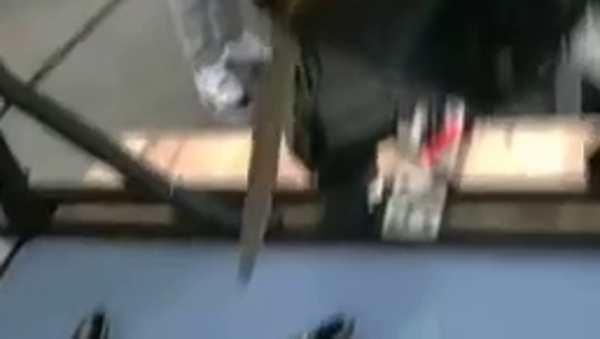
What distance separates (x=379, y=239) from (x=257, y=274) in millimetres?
116

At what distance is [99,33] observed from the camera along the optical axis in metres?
3.533

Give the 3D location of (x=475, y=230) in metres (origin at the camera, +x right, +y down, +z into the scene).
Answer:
(0.151, 0.053, 0.658)

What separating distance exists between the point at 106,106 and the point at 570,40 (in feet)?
9.418

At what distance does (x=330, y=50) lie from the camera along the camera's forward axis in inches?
6.25

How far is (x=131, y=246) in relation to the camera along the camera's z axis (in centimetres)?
77.9

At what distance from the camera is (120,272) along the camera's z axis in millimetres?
747

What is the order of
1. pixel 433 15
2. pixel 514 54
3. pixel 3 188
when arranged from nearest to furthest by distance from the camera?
1. pixel 433 15
2. pixel 514 54
3. pixel 3 188

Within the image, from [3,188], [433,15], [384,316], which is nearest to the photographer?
[433,15]

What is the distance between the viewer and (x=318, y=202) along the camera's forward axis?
74.5 cm

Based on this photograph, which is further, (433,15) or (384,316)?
(384,316)

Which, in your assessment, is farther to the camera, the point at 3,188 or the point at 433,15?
the point at 3,188

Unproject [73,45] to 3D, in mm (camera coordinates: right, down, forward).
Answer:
(-1020, -548, 3504)

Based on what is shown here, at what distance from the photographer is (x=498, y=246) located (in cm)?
65.3

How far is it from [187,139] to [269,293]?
0.307 metres

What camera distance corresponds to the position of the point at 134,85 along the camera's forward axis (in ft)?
9.884

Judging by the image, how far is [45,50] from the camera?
137.64 inches

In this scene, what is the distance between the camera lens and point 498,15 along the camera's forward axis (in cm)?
18.6

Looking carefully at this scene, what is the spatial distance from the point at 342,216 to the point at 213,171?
0.637 ft

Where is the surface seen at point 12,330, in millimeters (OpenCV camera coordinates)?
(-276, 155, 715)

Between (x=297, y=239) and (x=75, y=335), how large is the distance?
0.220 meters

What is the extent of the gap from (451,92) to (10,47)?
3.745 meters

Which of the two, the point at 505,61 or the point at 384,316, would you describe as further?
the point at 384,316
